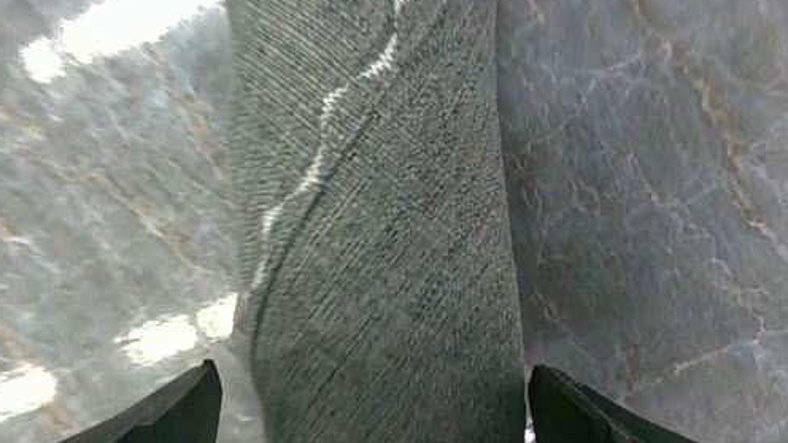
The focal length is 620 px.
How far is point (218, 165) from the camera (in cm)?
14.9
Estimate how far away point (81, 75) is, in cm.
14.3
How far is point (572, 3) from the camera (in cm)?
13.5
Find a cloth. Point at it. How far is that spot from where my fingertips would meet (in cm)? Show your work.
Where the fingertips would meet: at (373, 382), depth ≈ 14.9 cm
Cloth: at (382, 297), depth ≈ 11.9 cm
Ahead = object depth - fingertip depth = 11.9 - 14.9 = -3.0 cm
Right of the fingertips ≈ 0.2 cm
Down from the fingertips ≈ -2.0 cm
Total distance = sqrt(ahead^2 + right^2 + down^2) = sqrt((-3.0)^2 + 0.2^2 + (-2.0)^2) = 3.6 cm
